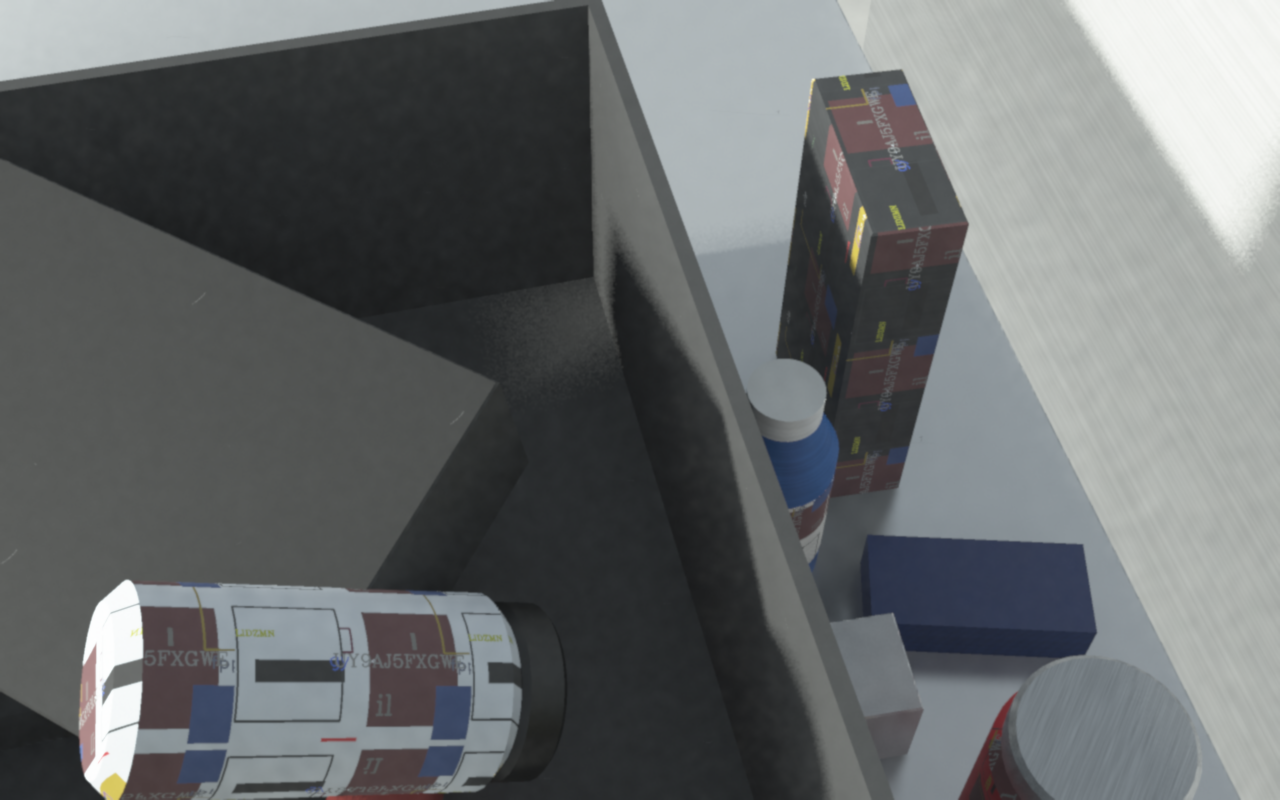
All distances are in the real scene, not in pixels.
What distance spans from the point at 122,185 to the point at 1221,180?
61.5 centimetres

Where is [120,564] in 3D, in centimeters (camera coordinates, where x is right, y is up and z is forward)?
(-16.0, -5.1, 45.7)

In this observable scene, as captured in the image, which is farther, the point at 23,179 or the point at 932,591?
the point at 932,591

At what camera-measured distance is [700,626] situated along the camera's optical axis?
627mm

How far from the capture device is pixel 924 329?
1.912ft

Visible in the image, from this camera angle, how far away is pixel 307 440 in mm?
471

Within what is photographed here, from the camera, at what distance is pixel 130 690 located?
38.7 cm

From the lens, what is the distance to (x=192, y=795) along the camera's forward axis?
406 mm

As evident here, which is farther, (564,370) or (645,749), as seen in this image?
(564,370)

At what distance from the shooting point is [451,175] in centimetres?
66.9

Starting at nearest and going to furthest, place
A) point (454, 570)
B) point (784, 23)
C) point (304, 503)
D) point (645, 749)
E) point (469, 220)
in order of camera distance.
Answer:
point (304, 503)
point (454, 570)
point (645, 749)
point (469, 220)
point (784, 23)

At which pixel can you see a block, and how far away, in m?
[981,595], 0.615 m

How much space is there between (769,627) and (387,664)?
13.6 cm

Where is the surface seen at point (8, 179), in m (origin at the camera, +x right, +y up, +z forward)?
(-0.224, 0.078, 0.527)

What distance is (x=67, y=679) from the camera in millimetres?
442

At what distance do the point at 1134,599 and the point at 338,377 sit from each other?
36.2cm

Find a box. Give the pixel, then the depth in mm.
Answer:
[869,268], 547 mm

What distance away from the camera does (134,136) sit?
60.9 centimetres

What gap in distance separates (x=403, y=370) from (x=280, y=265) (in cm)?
23.3
